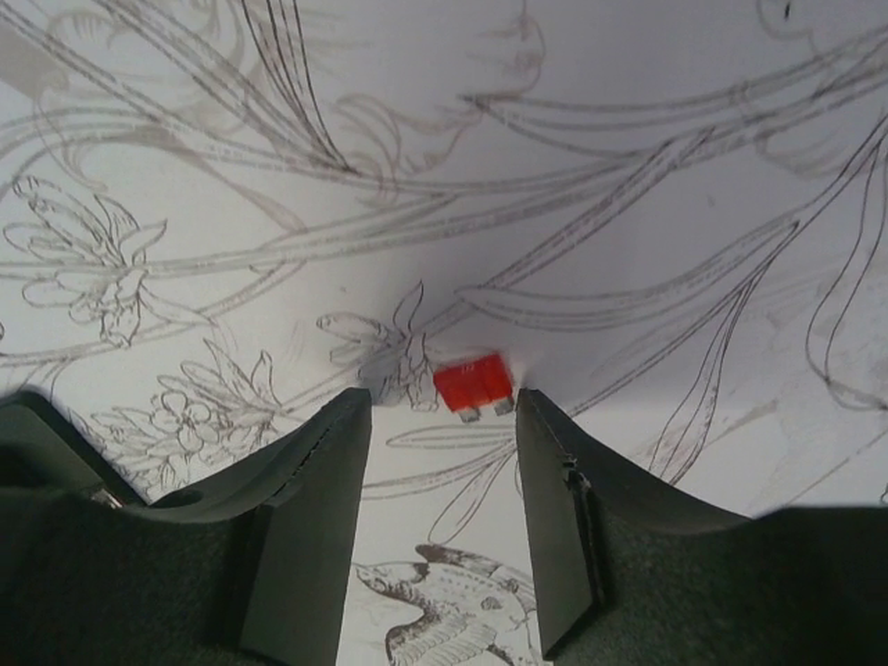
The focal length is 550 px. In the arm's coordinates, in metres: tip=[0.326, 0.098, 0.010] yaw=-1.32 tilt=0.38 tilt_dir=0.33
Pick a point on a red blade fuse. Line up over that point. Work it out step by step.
Red blade fuse: pixel (479, 382)
Going straight down, the gripper lands at: (428, 395)
Gap right in the image ≈ 0.014 m
Gap up in the image ≈ 0.007 m
Image right, in the arm's axes = (cos(yaw), sin(yaw)) = (cos(-1.32), sin(-1.32)) = (0.248, -0.969)
Image up, in the arm's axes = (-sin(yaw), cos(yaw)) = (0.969, 0.248)
Move = gap right * image right + gap up * image up = 0.014 * (0.248, -0.969) + 0.007 * (0.969, 0.248) = (0.010, -0.012) m
New position = tip + move = (0.326, 0.098) + (0.010, -0.012) = (0.336, 0.086) m
Distance to move = sqrt(0.010^2 + (-0.012)^2) = 0.016 m
Lined up before the move (within 0.02 m)? 0.016 < 0.02, so yes
